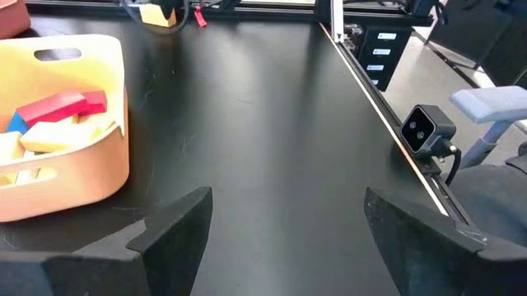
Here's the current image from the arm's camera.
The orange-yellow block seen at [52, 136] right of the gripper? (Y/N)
N.
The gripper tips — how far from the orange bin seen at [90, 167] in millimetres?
Around 172mm.
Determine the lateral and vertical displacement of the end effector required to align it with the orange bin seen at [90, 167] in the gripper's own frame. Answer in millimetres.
145mm left and 26mm down.
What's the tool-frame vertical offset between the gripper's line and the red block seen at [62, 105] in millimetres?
2mm up.
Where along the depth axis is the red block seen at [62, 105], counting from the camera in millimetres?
Around 294mm.
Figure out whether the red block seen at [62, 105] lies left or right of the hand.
Left.
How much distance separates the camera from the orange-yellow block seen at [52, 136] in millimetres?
Around 255mm.
